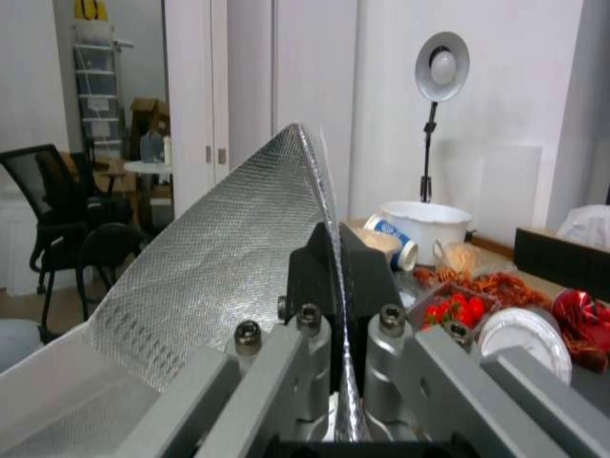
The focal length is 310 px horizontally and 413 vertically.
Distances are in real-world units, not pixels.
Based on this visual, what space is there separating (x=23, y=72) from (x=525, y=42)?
118.82 inches

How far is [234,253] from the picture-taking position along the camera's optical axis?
176mm

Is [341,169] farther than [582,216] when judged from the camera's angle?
Yes

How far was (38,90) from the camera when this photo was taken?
89.12 inches

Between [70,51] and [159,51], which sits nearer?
[70,51]

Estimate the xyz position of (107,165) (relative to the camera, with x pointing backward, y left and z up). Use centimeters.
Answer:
(-262.2, 170.7, 41.0)

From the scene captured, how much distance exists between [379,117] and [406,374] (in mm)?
1358

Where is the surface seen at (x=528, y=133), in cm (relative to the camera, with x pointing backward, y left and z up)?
(-82.2, -59.3, 19.2)

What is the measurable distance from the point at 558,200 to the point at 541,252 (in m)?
0.180

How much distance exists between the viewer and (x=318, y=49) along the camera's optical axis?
1404 mm

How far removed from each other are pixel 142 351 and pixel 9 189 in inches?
110.96

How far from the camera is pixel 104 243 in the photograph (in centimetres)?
165.5

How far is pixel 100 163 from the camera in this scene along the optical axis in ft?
8.964

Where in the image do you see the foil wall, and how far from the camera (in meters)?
[228, 266], 0.177 meters

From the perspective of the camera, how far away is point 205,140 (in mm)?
1075

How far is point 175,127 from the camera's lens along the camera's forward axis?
3.783 ft

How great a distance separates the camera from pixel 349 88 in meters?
1.478

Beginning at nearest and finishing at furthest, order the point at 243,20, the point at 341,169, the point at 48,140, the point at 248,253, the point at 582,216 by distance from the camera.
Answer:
the point at 248,253 < the point at 582,216 < the point at 243,20 < the point at 341,169 < the point at 48,140
